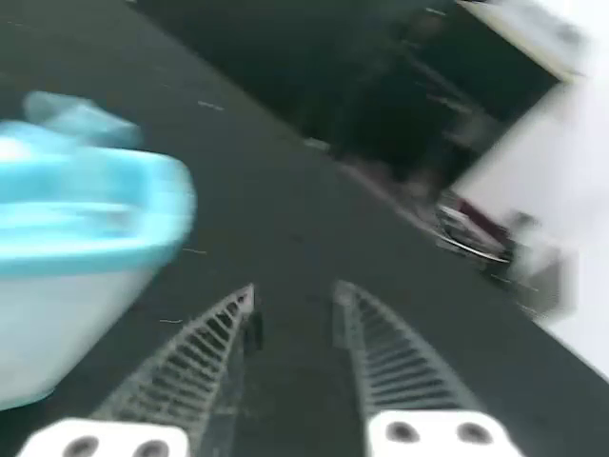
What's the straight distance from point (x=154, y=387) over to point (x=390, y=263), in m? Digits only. 0.319
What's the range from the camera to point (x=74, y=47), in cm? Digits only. 37.7
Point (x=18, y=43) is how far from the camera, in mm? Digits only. 353
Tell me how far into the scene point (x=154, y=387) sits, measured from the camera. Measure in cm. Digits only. 9.1
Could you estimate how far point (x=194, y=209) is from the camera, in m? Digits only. 0.336
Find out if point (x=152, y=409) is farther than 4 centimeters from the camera yes
